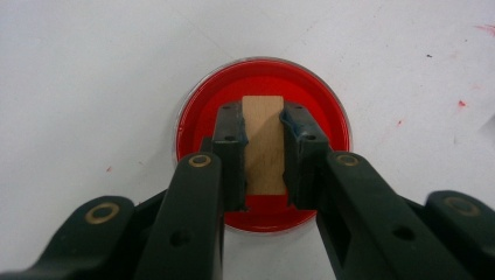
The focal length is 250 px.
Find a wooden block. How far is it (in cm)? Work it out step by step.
Position in the image: (262, 107)
Opposite edges: (262, 95), (265, 193)
Span in the image = sqrt((265 - 262)**2 + (193 - 95)**2) = 98 px
Actual span ~ 3.9 cm
Distance = focal length * actual span / span in the image = 250 * 3.9 / 98 = 9.9 cm
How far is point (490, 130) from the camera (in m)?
0.128
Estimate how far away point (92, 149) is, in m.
0.124
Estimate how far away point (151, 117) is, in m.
0.126
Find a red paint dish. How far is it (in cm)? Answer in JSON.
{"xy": [258, 76], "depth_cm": 11.5}
